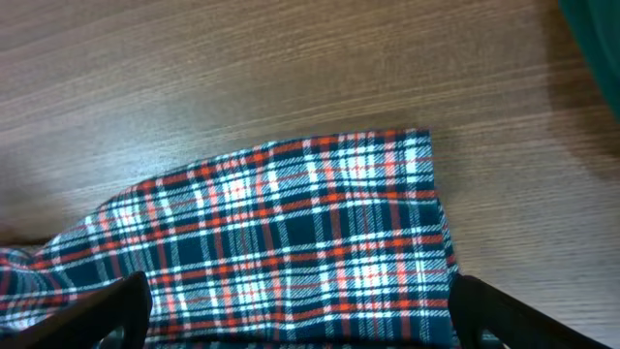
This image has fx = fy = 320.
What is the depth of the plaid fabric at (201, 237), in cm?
23.7
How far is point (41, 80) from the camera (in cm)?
27.1
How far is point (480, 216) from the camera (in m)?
0.193
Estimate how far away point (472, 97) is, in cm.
19.3
